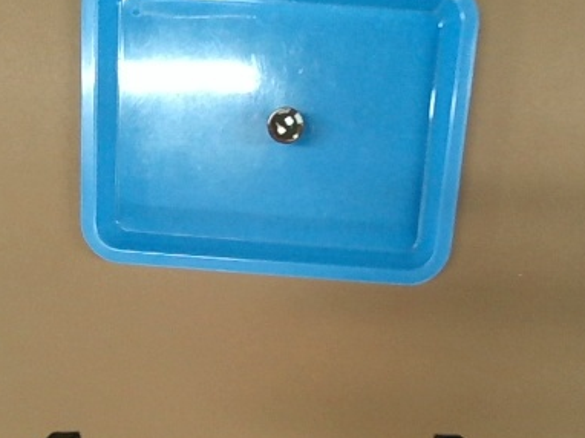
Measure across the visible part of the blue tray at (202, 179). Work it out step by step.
Physical size ≈ 33.2 cm
Opposite edges: (82, 105), (464, 132)
Size in the image = sqrt((464 - 82)^2 + (132 - 105)^2) = 383 px
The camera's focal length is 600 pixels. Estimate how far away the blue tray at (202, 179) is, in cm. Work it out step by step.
Distance from the camera = focal length * physical size / size in the image = 600 * 33.2 / 383 = 52.0 cm
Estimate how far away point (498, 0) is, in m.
0.517
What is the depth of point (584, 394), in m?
0.589
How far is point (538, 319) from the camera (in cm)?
57.4
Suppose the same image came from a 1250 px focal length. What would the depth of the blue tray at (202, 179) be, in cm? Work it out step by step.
Distance from the camera = focal length * physical size / size in the image = 1250 * 33.2 / 383 = 108.4 cm
